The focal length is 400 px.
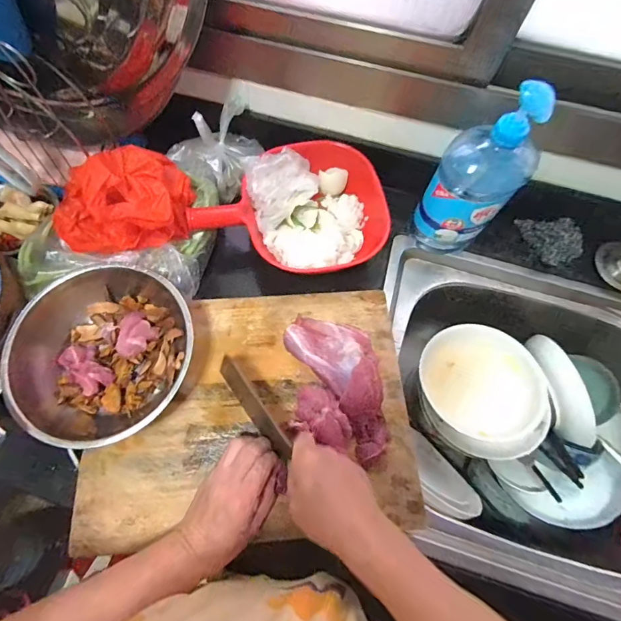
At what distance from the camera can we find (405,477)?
1.680 ft

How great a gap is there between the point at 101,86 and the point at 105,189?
0.580ft

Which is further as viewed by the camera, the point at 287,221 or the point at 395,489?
the point at 287,221

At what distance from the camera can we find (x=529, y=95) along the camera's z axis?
413 millimetres

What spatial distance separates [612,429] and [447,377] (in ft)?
0.862

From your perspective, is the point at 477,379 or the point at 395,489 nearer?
the point at 395,489

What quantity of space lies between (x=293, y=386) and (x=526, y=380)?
35.2cm

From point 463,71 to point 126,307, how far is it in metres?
0.526

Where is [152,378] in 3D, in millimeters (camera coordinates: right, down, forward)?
(-202, 83, 516)

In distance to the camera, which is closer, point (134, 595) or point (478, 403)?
point (134, 595)

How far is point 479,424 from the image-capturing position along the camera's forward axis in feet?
2.186

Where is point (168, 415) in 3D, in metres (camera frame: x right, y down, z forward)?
(-0.181, 0.130, 0.522)

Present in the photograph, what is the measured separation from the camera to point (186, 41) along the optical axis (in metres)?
0.431

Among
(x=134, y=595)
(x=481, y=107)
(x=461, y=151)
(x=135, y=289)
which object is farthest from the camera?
(x=481, y=107)

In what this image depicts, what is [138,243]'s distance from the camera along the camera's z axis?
526mm

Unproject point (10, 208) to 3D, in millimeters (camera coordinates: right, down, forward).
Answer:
(-447, -152, 562)

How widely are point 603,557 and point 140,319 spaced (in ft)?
2.249

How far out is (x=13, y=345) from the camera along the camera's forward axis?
18.31 inches

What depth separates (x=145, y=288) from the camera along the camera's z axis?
556 millimetres

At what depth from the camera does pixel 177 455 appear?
0.503 meters

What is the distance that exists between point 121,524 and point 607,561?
61.7 centimetres

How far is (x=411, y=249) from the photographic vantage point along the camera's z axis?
0.647 m

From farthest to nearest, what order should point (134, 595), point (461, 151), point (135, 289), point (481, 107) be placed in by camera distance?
1. point (481, 107)
2. point (135, 289)
3. point (461, 151)
4. point (134, 595)
